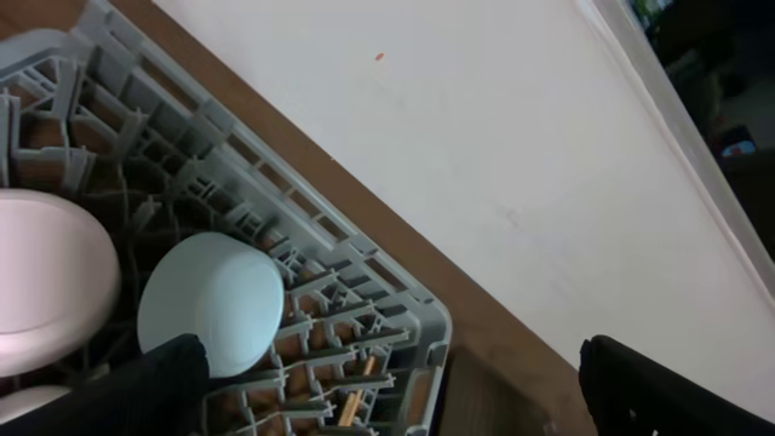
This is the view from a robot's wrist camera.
Can you confirm the dish rack at pixel (122, 139) lies to the right of the end effector? No
Give the along-axis distance from the fingertip plane to the dish rack at pixel (122, 139). Tell me briefly. Something like 10.4 in.
